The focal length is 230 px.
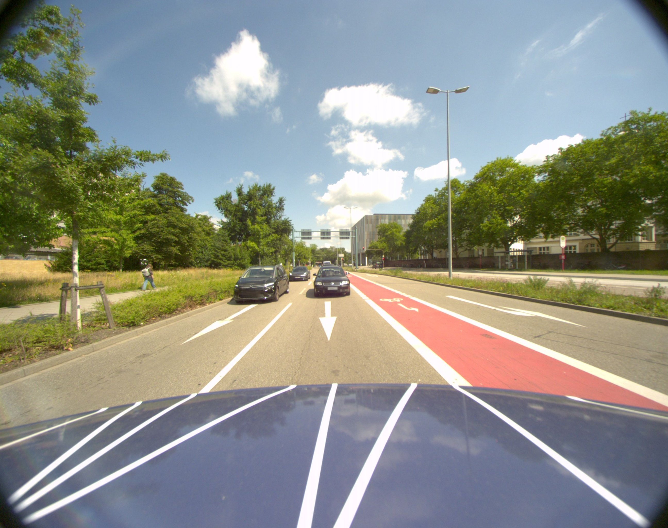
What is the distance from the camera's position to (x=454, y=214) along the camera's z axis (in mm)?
40503

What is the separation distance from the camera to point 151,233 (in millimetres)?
22766

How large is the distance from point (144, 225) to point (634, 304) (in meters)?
32.4

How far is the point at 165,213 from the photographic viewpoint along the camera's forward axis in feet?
83.6

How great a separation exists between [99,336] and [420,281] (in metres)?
16.4

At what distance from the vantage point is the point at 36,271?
21.3 meters

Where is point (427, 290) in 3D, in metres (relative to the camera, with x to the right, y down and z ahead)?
(4.92, 1.28, 12.51)

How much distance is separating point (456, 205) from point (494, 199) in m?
6.60

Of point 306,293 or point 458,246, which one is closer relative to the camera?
point 306,293

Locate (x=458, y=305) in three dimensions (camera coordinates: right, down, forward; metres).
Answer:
(4.33, 1.37, 8.28)

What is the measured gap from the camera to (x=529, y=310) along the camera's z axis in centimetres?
714

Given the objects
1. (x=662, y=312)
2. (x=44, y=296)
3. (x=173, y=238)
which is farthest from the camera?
(x=173, y=238)

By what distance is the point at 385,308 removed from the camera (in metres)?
8.33

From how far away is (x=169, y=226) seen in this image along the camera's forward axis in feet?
78.5

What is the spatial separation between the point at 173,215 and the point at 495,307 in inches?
1117

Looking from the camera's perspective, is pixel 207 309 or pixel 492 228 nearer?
pixel 207 309

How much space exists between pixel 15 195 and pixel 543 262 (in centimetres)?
4722

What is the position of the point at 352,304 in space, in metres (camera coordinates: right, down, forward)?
(0.70, 1.51, 9.30)

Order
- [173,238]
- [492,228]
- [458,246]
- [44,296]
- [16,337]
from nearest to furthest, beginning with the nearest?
[16,337] → [44,296] → [173,238] → [492,228] → [458,246]

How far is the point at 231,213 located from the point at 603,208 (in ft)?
169

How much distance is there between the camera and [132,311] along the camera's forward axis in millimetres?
6620

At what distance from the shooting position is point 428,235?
55310mm

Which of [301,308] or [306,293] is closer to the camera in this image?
[301,308]
